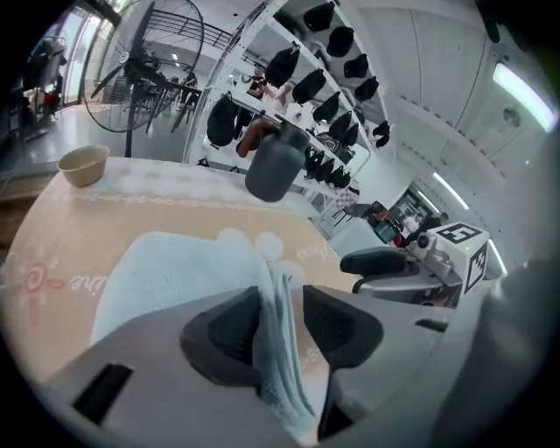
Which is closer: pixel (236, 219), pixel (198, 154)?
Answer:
Pixel (236, 219).
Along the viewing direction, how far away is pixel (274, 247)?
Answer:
269 mm.
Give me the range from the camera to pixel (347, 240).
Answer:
1468 mm.
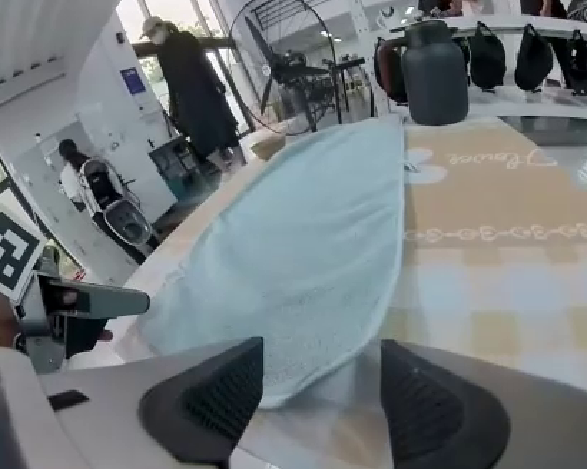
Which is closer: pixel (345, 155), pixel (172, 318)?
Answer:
Pixel (172, 318).
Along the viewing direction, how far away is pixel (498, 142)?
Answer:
246 mm.
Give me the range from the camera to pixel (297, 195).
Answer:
344 mm.
